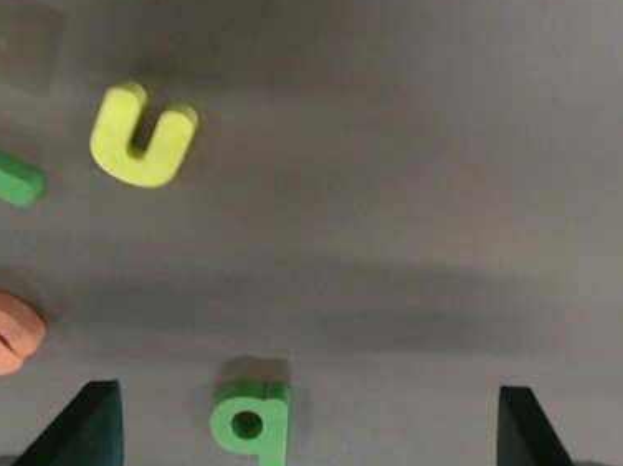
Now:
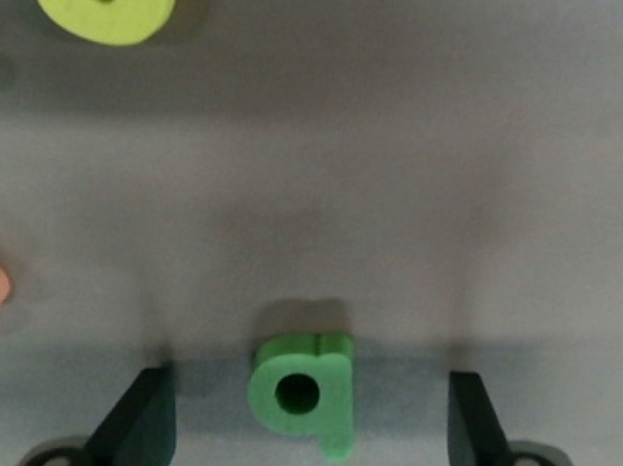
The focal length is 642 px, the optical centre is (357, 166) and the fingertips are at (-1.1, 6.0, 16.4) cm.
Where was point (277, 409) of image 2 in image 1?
[230, 434]
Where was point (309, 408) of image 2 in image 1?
[254, 436]
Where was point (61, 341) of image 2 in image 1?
[78, 373]
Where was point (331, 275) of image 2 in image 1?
[281, 342]
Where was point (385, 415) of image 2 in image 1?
[312, 444]
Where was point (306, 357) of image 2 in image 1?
[255, 400]
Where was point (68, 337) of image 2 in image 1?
[83, 371]
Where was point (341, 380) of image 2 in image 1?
[279, 418]
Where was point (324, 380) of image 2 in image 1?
[267, 417]
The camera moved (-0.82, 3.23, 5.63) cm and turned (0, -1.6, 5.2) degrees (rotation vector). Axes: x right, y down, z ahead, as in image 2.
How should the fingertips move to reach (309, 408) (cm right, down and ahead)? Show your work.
Same point in image 1: (254, 436)
Lens distortion: small
Corrected for the turn = (254, 436) rotated by (0, 1.6, -5.2) degrees = (297, 442)
Shift in y = 442 - 408 = 34 px
Pixels from centre = 442 - 166 = 276 px
Depth = (focal length * move down - pixels from centre * move ahead) / shift = (642 * 3.23 - 276 * 5.63) / 34 = (2073.66 - 1553.88) / 34 = 519.78 / 34 = 15.3 cm
Right of the camera = (x - centre x) * depth / focal length = (309 - 357) * 15.3 / 642 = -1.1 cm
Down from the camera = (y - centre y) * depth / focal length = (408 - 166) * 15.3 / 642 = 5.8 cm
Offset = (right, down, depth) - fingertips = (-1.1, 5.8, 15.3) - (-1.1, 6.0, 16.4) = (0.0, -0.2, -1.1) cm
Would the fingertips close on that exact spot? yes
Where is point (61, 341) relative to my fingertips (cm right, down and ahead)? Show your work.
Same point in image 1: (78, 373)
Lens distortion: small
Corrected for the turn = (78, 373) rotated by (0, 1.6, -5.2) degrees = (119, 394)
Shift in x = 119 - 61 = 58 px
Pixels from centre = 119 - 357 = -238 px
Depth = (focal length * move right - pixels from centre * move ahead) / shift = (642 * (-0.82) - (-238) * 5.63) / 58 = (-526.44 - (-1339.94)) / 58 = 813.5 / 58 = 14.0 cm
Right of the camera = (x - centre x) * depth / focal length = (61 - 357) * 14.0 / 642 = -6.5 cm
Down from the camera = (y - centre y) * depth / focal length = (341 - 166) * 14.0 / 642 = 3.8 cm
Offset = (right, down, depth) - fingertips = (-6.5, 3.8, 14.0) - (-1.1, 6.0, 16.4) = (-5.4, -2.2, -2.4) cm
Would the fingertips close on that exact spot? no
